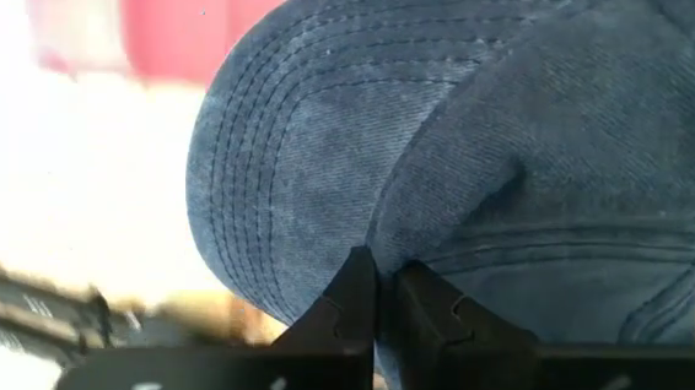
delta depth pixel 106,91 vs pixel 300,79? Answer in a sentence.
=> Compared with pixel 300,79, pixel 106,91 is farther from the lens by 0.203 m.
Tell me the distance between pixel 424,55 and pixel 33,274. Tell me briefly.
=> Straight-line distance, pixel 424,55 to pixel 33,274: 0.480 m.
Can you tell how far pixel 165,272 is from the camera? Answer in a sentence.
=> Pixel 165,272 is at a depth of 0.354 m.
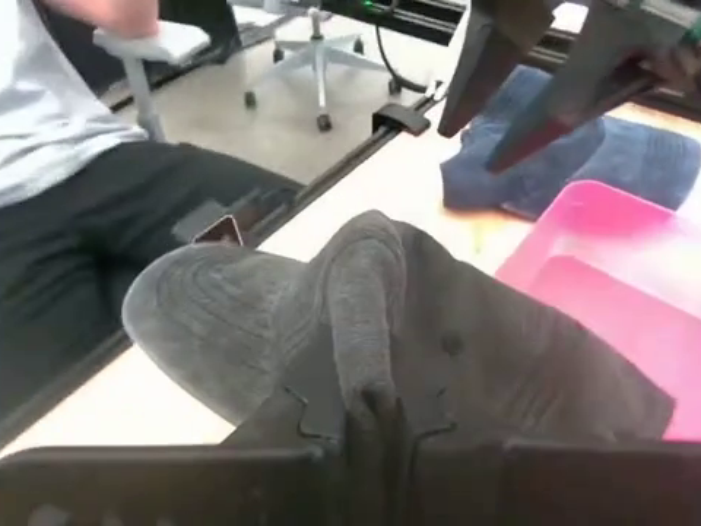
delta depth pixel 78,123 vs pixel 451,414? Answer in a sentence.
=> Compared with pixel 451,414, pixel 78,123 is farther from the lens by 0.689 m.
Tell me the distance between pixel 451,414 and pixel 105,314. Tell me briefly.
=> Straight-line distance, pixel 451,414 to pixel 105,314: 0.730 m.
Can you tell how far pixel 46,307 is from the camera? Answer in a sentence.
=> Pixel 46,307 is at a depth of 0.640 m.
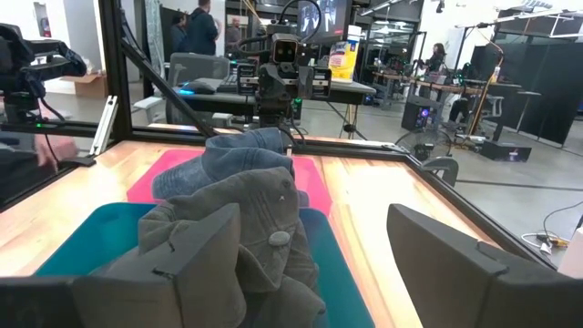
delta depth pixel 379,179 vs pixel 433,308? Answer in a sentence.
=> Compared with pixel 433,308, pixel 379,179 is farther from the lens by 0.603 m.
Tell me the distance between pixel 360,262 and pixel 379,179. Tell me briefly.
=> Straight-line distance, pixel 360,262 to pixel 379,179: 0.312 m.
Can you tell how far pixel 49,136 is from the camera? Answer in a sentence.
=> Pixel 49,136 is at a depth of 0.761 m.
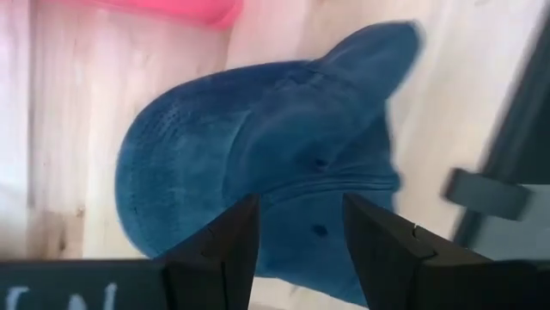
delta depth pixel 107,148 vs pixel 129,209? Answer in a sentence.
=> Compared with pixel 129,209, pixel 107,148 is farther from the lens by 0.032 m.
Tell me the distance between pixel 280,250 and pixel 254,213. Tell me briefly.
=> Straight-line distance, pixel 280,250 to pixel 254,213: 0.090 m.
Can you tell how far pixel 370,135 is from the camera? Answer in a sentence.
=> Pixel 370,135 is at a depth of 0.165 m.
